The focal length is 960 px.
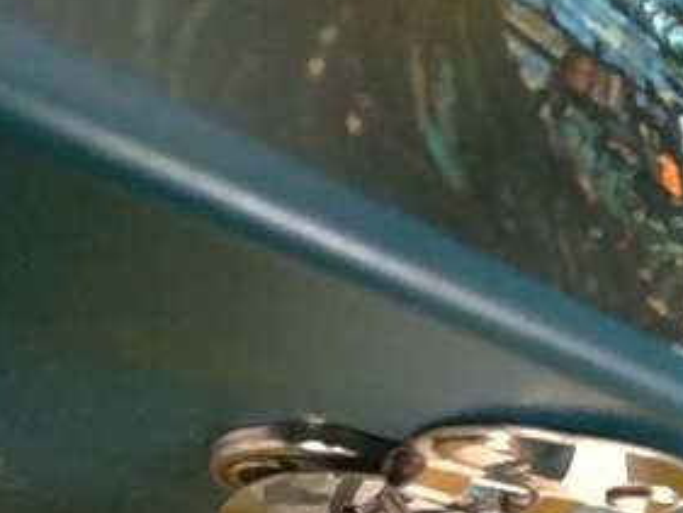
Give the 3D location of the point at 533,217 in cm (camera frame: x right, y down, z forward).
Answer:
(0.9, -0.2, 4.6)

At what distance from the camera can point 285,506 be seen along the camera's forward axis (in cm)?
7.1

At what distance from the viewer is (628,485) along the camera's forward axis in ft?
0.19

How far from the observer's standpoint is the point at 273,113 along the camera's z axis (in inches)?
1.46

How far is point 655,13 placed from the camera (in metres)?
0.06

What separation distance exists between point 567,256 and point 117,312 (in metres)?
0.02

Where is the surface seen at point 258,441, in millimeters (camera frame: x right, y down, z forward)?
(-5, 12, 63)

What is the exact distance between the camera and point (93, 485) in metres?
0.07

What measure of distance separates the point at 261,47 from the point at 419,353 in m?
0.02

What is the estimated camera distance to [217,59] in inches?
1.43

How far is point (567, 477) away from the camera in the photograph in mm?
57

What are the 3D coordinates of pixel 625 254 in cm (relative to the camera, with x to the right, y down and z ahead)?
(1.5, 0.0, 5.0)

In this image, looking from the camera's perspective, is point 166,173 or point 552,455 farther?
point 552,455

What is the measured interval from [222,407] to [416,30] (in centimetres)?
2.7

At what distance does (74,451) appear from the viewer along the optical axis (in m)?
0.07

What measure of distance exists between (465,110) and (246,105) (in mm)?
13

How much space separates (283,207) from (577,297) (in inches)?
0.66

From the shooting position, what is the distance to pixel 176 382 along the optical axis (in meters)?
0.06

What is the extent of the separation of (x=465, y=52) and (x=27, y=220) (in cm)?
2.2
